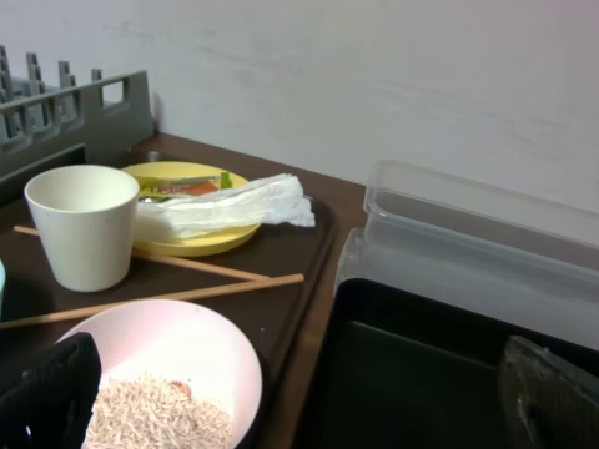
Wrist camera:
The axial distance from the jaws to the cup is 9.3 inches.
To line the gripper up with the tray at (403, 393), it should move 3.2 inches to the right and 6.6 inches down.
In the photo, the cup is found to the left of the gripper.
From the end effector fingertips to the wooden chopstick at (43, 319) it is 10.7 inches.
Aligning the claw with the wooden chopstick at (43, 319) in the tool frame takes 7.2 inches to the left and 4.5 inches down.
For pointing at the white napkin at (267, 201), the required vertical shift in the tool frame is down.
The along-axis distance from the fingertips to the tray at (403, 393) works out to 5.8 inches.
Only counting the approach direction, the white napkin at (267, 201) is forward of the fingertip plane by 13.6 inches.
